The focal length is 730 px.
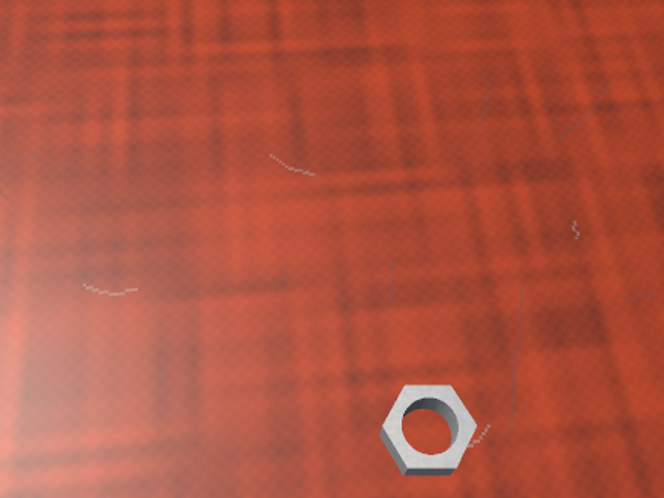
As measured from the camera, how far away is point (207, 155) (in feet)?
0.468

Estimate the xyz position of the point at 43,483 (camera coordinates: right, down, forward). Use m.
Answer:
(-0.044, 0.036, 0.115)

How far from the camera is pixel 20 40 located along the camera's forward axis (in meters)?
0.155

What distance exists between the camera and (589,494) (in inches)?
4.53

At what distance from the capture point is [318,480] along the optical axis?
11.6 centimetres

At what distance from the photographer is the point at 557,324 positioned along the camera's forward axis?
0.128 metres

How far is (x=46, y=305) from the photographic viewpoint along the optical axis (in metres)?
0.128

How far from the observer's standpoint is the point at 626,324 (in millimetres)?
128

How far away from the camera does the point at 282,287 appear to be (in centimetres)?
13.0

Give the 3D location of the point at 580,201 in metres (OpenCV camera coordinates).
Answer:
(0.048, -0.009, 0.140)

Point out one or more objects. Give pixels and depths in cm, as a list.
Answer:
- nut (442,406): 11.7 cm
